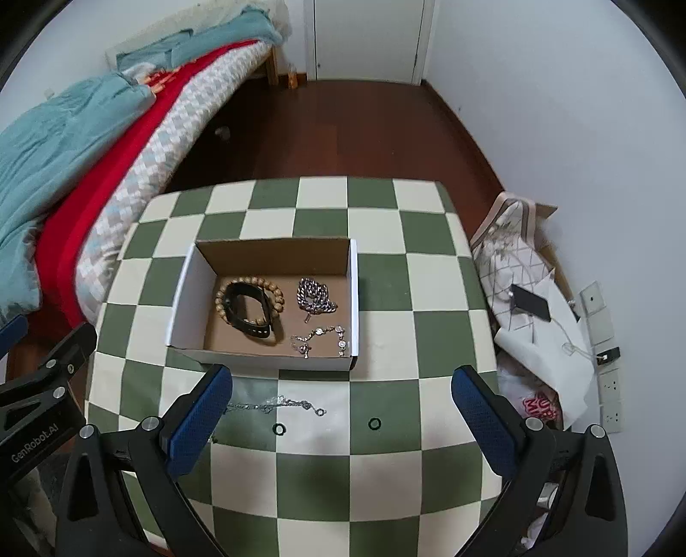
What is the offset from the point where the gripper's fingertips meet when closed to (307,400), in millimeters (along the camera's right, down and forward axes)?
(-36, 79, 134)

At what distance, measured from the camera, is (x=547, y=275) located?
63.4 cm

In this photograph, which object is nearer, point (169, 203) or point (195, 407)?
point (195, 407)

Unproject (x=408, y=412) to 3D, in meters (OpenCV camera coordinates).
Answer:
(0.073, 0.131, 0.258)

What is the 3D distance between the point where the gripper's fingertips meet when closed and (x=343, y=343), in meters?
0.162

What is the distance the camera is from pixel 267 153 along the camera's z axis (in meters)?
1.143

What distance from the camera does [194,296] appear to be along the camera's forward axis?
0.263m

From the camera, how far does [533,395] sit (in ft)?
1.700

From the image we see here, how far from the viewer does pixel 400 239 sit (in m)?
0.357

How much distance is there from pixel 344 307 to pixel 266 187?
9.69 inches

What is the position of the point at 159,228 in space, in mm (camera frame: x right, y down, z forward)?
(-311, -107, 366)

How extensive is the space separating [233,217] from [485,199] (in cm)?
112.6

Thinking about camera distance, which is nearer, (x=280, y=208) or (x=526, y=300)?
(x=280, y=208)

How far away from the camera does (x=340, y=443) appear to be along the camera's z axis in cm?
24.3

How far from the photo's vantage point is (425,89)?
1.652 m

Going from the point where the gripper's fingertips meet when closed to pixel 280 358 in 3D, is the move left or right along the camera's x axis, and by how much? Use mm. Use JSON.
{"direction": "left", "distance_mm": 53}

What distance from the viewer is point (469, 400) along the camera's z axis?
90mm

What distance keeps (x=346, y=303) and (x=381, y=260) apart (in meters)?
0.077

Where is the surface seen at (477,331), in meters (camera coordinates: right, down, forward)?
(0.172, 0.051, 0.298)

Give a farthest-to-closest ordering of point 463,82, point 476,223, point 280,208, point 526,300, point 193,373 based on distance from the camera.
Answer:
1. point 463,82
2. point 476,223
3. point 526,300
4. point 280,208
5. point 193,373

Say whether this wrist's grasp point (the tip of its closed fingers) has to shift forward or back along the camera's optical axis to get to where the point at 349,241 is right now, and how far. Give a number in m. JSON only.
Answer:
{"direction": "forward", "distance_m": 0.141}

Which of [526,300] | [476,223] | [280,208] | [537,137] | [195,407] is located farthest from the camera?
[476,223]

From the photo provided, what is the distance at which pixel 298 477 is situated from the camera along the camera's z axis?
0.735 ft

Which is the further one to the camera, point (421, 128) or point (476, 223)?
point (421, 128)

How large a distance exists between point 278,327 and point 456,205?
1005 mm

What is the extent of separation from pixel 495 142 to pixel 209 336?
136.1cm

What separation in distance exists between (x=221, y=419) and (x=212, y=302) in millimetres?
144
